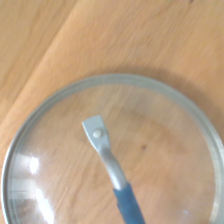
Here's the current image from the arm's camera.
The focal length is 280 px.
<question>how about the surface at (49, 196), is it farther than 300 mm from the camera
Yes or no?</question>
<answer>no</answer>
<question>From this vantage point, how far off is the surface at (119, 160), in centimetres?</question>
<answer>roughly 20.6 cm</answer>
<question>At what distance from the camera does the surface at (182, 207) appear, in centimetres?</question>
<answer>roughly 21.0 cm</answer>
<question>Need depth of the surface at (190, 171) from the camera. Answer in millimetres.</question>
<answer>roughly 209 mm</answer>
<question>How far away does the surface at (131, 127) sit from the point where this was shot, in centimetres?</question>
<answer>roughly 20.8 cm</answer>
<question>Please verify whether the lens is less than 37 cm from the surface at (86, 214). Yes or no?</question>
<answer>yes</answer>
